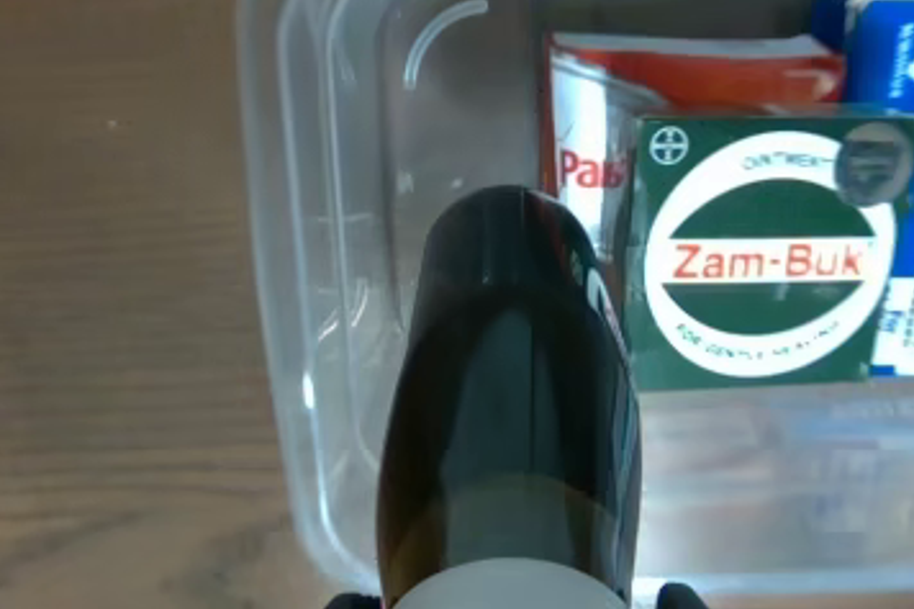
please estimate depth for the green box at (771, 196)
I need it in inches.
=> From the viewpoint of this photo, the green box at (771, 196) is 7.0 in away.
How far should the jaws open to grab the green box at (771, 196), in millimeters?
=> To grasp the green box at (771, 196), the gripper must open about 60 mm.
